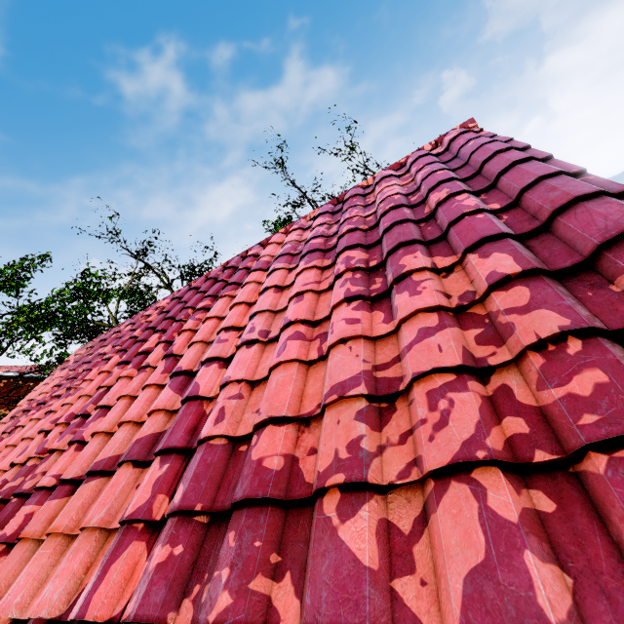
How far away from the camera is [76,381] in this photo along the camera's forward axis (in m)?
5.68

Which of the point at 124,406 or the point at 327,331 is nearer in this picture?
the point at 327,331

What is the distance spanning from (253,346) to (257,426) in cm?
98

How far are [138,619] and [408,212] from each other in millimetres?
3622

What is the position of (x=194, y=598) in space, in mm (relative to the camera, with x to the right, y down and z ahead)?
(-578, 1408, 1535)

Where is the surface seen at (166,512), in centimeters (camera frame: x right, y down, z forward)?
(-97, 133, 207)

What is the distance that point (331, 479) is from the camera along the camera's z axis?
1.48 meters

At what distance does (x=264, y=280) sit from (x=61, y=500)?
310cm

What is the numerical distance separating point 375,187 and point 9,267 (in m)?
18.5

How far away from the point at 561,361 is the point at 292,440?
1.44 meters

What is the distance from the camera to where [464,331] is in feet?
5.98

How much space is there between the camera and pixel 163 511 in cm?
210

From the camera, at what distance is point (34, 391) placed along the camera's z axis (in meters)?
7.32

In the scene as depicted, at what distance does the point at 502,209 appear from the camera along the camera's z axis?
2512mm

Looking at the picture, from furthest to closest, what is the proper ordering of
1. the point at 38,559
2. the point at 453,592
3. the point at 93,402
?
the point at 93,402
the point at 38,559
the point at 453,592

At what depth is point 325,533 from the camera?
4.39 feet

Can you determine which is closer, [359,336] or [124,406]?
[359,336]

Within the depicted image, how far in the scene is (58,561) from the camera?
2.34 metres

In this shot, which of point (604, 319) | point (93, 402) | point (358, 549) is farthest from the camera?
point (93, 402)

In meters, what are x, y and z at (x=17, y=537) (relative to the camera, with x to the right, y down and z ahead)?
(-2.60, 1.99, 2.75)

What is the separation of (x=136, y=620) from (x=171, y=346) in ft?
10.0

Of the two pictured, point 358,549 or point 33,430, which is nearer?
point 358,549

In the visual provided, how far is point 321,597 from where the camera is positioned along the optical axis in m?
1.16
